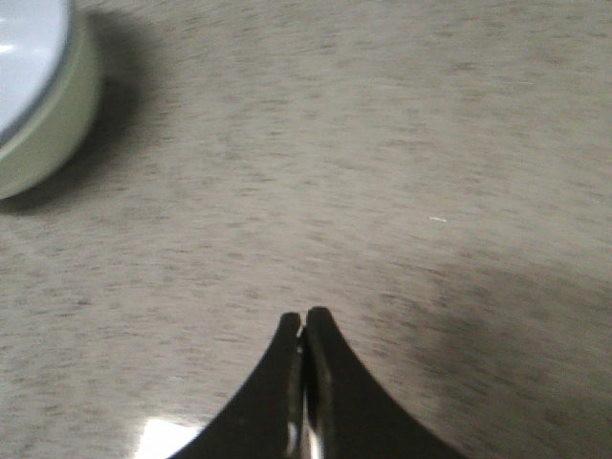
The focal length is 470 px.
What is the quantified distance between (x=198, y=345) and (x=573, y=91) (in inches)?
8.52

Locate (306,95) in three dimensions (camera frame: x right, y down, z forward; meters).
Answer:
(0.002, -0.067, 0.258)

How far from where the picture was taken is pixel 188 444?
64 millimetres

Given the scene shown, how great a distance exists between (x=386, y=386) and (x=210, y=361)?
3.11 inches

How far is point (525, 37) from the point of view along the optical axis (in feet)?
0.81

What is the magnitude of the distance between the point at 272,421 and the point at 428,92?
0.692 feet

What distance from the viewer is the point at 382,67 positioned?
255mm

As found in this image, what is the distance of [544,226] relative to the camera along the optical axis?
0.21 meters

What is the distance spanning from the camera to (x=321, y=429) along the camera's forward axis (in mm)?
73

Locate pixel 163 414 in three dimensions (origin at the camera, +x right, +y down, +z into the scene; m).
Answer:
(-0.062, 0.087, 0.210)

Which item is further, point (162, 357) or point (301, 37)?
point (301, 37)

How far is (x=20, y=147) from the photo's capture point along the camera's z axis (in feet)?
0.71

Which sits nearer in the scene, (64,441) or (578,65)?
(64,441)

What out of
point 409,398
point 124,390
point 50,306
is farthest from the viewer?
point 50,306

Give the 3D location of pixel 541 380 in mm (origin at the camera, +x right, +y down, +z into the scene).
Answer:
(95, 64, 188)

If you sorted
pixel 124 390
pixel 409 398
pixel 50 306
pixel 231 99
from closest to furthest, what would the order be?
pixel 409 398 < pixel 124 390 < pixel 50 306 < pixel 231 99

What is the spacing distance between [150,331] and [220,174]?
0.281ft

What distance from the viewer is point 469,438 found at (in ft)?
0.61

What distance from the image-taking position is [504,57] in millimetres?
244

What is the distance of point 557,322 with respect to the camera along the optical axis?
195mm

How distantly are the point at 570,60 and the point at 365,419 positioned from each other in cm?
23.4

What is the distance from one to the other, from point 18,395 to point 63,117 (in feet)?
0.44

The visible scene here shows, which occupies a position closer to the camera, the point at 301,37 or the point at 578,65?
the point at 578,65
